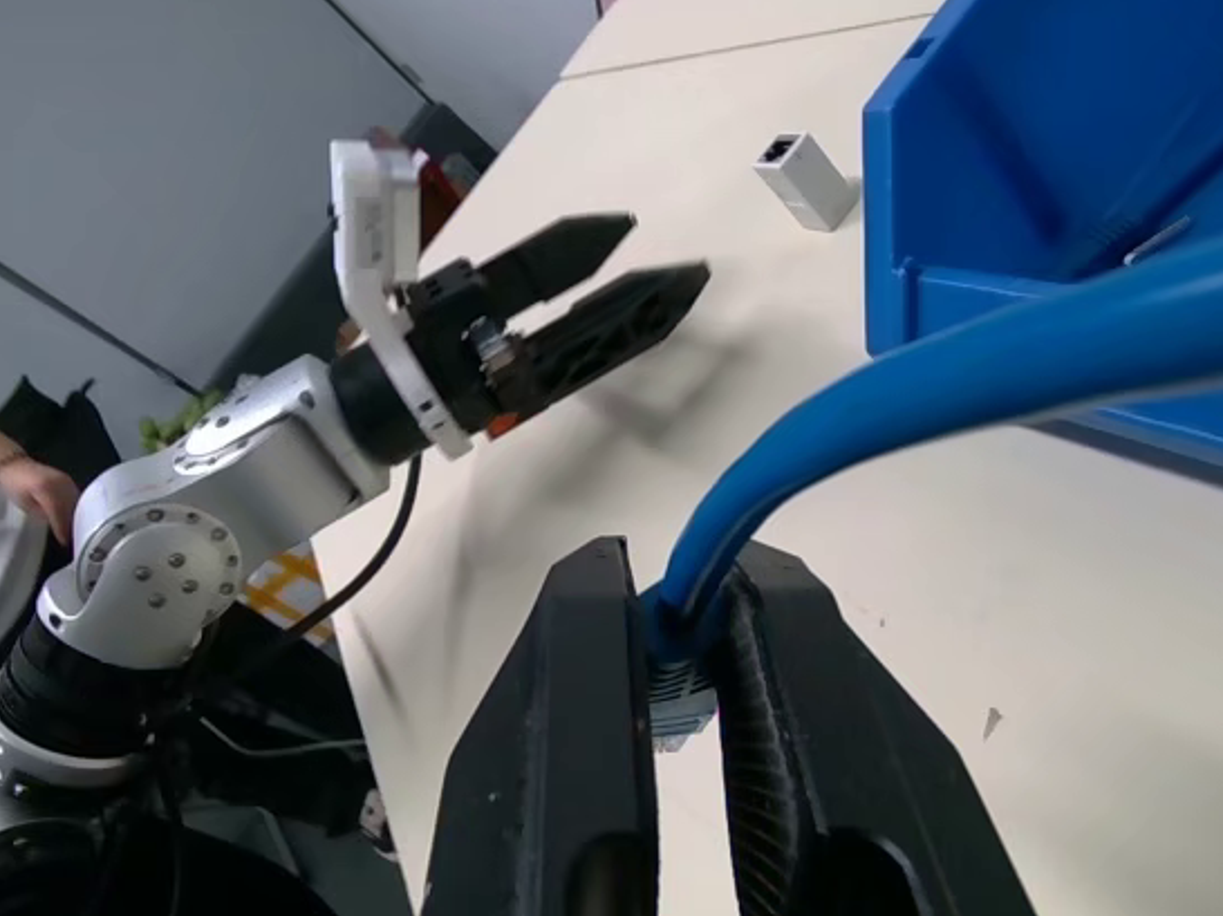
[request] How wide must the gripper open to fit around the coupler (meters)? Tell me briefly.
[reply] Just about 0.022 m.
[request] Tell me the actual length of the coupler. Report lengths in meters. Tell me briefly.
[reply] Approximately 0.039 m.
